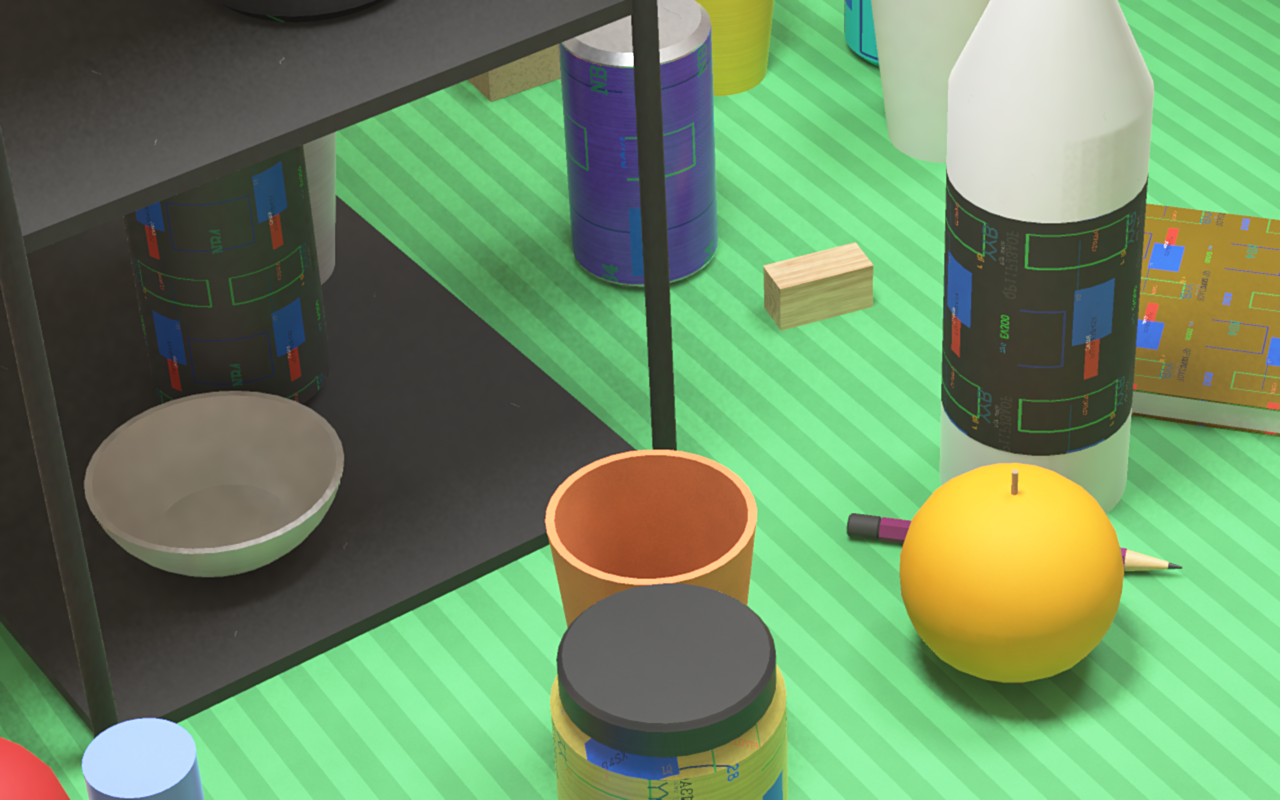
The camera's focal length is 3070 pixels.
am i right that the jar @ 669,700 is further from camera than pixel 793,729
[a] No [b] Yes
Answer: [a]
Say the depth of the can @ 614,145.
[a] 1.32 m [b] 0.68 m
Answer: [a]
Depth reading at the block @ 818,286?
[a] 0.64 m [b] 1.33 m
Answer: [b]
